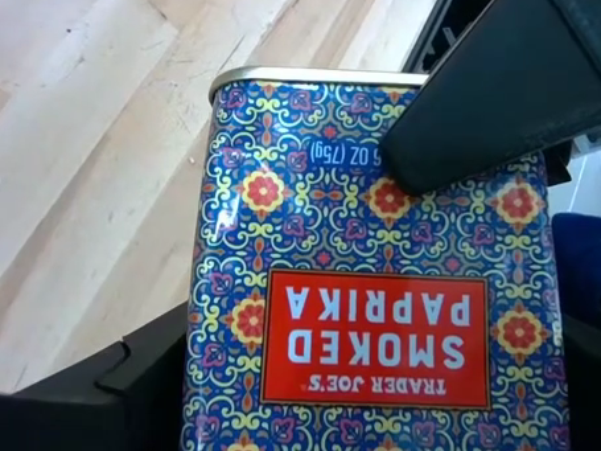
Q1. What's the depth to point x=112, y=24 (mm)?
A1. 242 mm

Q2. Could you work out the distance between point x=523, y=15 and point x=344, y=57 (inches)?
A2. 13.0 in

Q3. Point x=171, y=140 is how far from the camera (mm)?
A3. 273 mm

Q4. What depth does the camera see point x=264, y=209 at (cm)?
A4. 6.7 cm

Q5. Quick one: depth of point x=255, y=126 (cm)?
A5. 6.9 cm

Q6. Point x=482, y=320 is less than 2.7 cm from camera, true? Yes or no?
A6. no

